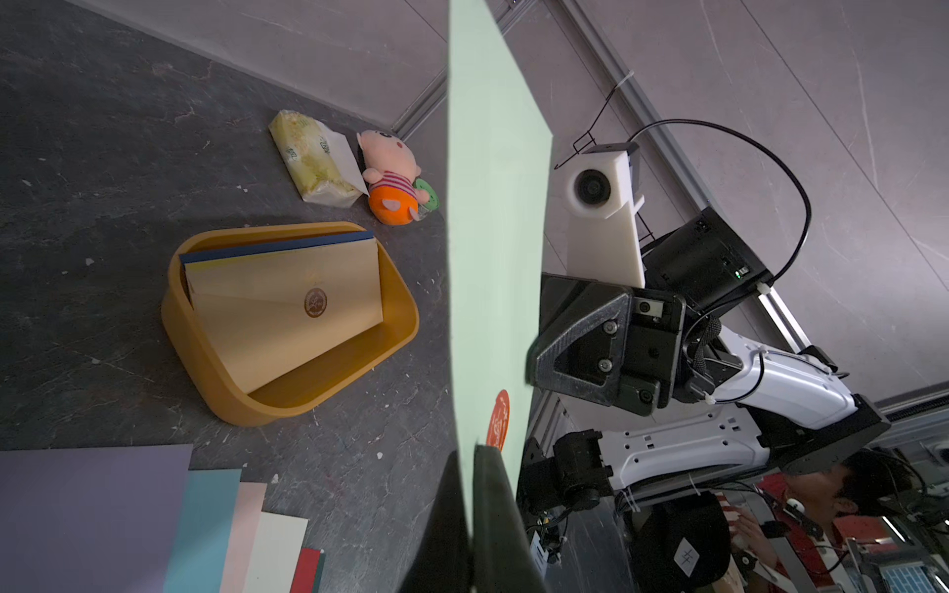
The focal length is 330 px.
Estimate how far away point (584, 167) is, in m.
0.18
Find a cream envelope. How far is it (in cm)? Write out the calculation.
Position in the image: (281, 305)
Edges: (280, 251), (295, 367)
Size in the image = √((295 − 280)² + (367 − 251)²) = 117 px
Real size ≈ 10.8 cm
Depth = focal length × real size ÷ size in the image = 330 × 10.8 ÷ 117 = 30.5 cm
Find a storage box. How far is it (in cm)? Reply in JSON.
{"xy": [205, 367], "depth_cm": 24.3}
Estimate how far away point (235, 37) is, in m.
0.49
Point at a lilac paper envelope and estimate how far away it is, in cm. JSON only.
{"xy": [90, 505], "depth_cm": 20.4}
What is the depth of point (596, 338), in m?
0.18
